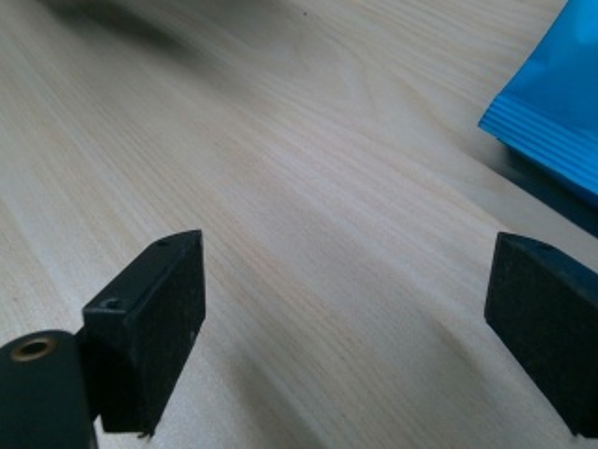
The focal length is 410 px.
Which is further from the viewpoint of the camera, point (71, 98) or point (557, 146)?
point (71, 98)

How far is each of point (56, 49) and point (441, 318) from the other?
0.705ft

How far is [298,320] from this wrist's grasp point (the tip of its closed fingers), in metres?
0.023

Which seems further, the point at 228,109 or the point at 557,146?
the point at 228,109

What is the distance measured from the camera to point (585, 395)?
66 millimetres

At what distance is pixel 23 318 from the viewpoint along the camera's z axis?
4.91 inches

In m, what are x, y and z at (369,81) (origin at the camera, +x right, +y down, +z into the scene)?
(0.030, -0.061, 0.172)

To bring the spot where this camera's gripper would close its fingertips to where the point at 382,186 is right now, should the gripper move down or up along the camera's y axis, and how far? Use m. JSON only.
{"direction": "up", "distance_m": 0.022}

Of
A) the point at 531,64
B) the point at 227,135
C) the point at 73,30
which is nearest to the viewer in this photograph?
the point at 531,64

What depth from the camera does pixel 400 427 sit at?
0.101 metres

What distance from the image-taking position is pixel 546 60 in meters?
0.112

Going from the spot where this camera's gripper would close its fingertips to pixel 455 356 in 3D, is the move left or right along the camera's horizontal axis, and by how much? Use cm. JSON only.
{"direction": "right", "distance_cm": 3.2}

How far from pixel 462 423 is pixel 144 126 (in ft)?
0.501

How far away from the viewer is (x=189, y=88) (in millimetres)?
178

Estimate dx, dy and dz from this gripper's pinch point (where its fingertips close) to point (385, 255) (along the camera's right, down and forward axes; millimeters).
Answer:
(17, 1, 15)

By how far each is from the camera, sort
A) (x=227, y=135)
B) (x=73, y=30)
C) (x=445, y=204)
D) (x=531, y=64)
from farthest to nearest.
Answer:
(x=73, y=30) → (x=227, y=135) → (x=445, y=204) → (x=531, y=64)

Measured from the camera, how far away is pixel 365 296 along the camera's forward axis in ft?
0.395

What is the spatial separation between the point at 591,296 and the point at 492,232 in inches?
2.58

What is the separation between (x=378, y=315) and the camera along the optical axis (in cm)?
11.7

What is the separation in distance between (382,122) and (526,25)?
9.3cm

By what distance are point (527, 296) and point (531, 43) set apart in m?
0.147

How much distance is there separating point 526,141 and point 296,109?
8.6 cm

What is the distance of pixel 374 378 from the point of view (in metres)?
0.108

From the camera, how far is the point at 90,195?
149mm

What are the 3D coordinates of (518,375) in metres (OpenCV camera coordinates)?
(0.058, 0.040, 0.105)

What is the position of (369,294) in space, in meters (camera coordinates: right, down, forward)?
(0.021, 0.021, 0.121)

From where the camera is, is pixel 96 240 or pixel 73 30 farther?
pixel 73 30
